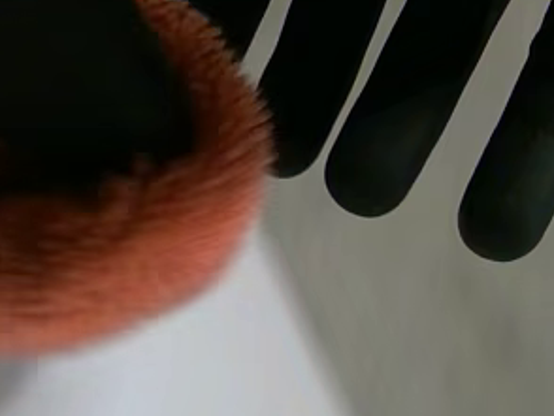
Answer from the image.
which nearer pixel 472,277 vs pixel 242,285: pixel 242,285
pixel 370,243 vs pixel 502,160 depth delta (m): 0.56
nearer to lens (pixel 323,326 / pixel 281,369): pixel 281,369
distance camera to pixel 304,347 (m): 0.60
